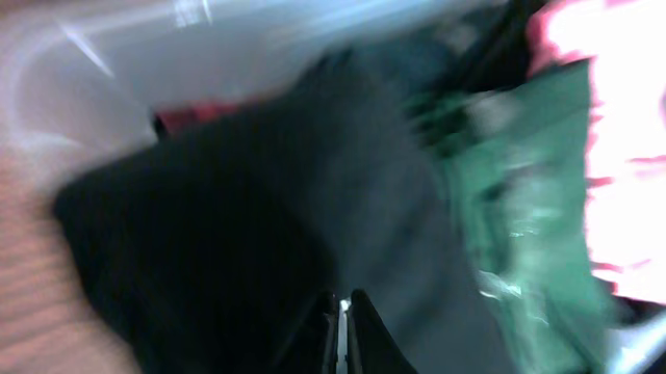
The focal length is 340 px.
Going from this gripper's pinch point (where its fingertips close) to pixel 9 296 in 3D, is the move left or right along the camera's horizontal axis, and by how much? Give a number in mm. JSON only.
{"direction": "left", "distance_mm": 197}

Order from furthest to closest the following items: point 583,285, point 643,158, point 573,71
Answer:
1. point 643,158
2. point 583,285
3. point 573,71

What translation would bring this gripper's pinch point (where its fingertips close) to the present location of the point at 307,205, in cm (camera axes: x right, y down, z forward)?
(-1.1, -2.6, 5.5)

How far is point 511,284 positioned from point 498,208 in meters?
0.04

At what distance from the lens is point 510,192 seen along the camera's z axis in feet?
0.48

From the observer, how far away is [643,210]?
18.5 centimetres

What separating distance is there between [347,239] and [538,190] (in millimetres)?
86

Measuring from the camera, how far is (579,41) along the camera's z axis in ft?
0.52

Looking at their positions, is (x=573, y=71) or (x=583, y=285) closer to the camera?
(x=573, y=71)

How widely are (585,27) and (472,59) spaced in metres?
0.05

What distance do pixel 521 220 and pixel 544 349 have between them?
0.07 metres

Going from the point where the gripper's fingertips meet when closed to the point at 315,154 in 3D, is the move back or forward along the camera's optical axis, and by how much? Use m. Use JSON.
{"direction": "forward", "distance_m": 0.058}

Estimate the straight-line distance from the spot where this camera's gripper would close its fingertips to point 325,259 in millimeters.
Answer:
56

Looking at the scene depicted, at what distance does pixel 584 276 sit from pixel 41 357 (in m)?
0.32

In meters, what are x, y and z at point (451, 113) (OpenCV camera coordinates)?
(0.053, -0.034, 0.154)

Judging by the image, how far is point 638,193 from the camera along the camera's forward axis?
18.5 cm

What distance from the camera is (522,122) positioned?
0.469ft

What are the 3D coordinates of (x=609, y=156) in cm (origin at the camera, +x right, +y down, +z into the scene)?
(14.9, -1.7, 18.2)

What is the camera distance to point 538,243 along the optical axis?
0.15 m

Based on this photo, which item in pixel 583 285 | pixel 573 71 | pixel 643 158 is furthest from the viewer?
pixel 643 158

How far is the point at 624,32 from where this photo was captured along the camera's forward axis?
0.538 ft

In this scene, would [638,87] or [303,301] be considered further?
[638,87]

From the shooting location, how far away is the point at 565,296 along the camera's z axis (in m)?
0.16

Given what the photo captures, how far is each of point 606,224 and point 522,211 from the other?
0.08 meters

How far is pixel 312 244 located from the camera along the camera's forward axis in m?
0.15

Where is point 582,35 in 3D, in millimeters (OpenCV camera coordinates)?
(117, -72, 159)
